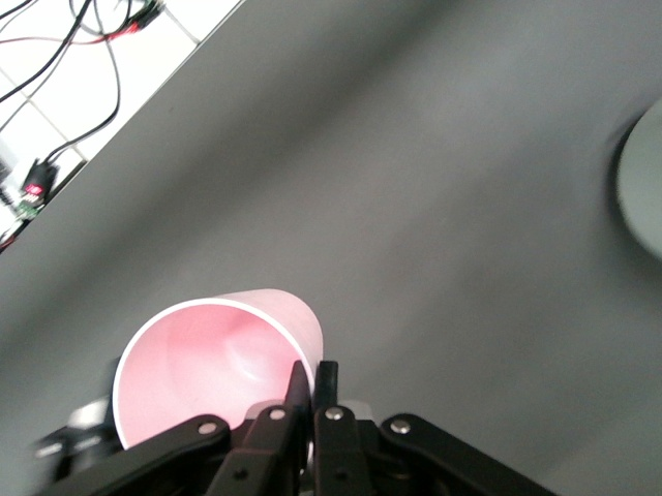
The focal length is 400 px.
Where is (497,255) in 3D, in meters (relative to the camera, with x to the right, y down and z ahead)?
(0.225, 0.009, 0.551)

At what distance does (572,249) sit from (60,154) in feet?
2.439

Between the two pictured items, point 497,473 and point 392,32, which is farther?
point 392,32

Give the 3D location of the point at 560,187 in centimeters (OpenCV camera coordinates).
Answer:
(30.4, -8.4, 53.5)

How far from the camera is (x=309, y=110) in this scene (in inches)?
21.56

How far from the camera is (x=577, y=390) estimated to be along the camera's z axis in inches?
22.23

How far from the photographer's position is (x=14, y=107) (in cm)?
57.9

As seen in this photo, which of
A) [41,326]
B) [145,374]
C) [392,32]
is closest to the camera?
[145,374]

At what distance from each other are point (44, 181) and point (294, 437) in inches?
25.56

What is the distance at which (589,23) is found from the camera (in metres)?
0.511

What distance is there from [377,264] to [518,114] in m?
0.275

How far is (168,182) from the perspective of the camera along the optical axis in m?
0.572

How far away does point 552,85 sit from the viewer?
52.2 cm

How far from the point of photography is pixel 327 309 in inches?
22.69

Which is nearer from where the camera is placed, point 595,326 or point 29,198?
point 595,326

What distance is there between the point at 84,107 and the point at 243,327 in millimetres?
532

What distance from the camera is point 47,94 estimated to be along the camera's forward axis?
57.4 centimetres

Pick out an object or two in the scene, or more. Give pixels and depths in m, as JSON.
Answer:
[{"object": "cup", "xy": [222, 357], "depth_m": 0.211}]
